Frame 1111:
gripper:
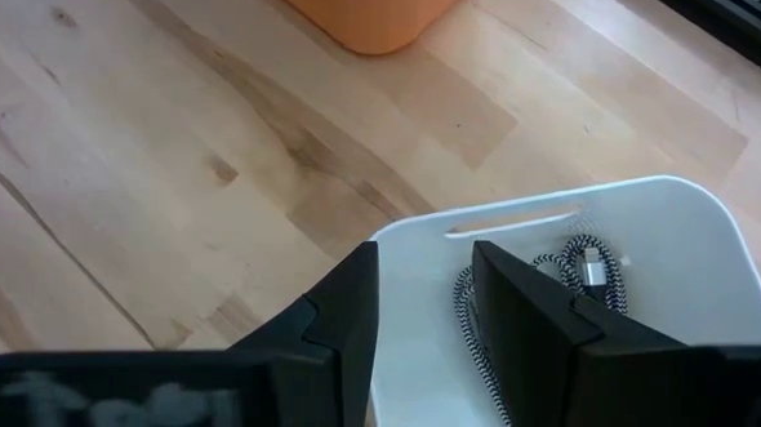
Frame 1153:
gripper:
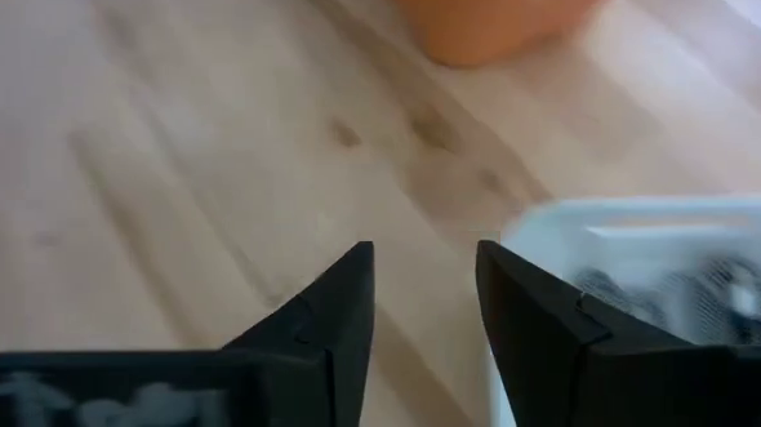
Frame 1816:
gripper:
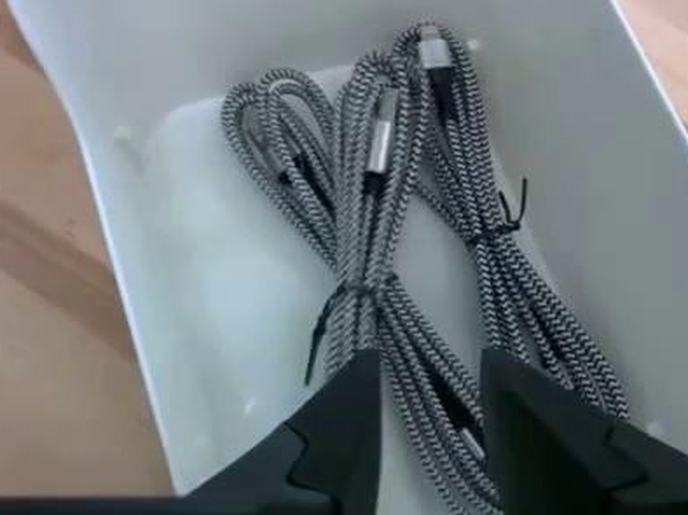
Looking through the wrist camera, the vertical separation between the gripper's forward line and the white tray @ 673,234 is 1.7 centimetres up.
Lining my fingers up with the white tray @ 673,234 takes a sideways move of 6.1 centimetres right.
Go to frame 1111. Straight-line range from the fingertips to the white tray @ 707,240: 11.2 centimetres.
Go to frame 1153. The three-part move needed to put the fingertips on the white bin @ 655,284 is 10.5 centimetres right, 4.7 centimetres down and 6.3 centimetres forward.
